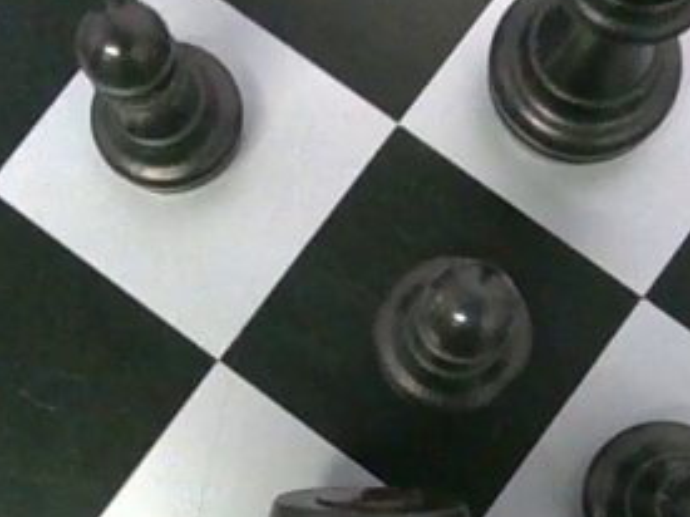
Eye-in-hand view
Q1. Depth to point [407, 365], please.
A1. Approximately 9.5 centimetres.

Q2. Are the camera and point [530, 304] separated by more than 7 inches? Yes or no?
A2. no

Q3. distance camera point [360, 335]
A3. Point [360, 335] sits about 10.2 centimetres away.

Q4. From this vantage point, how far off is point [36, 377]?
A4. The depth is 10.2 centimetres.

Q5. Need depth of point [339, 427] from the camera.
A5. 10.0 centimetres, roughly.

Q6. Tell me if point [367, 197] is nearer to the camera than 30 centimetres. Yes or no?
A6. yes

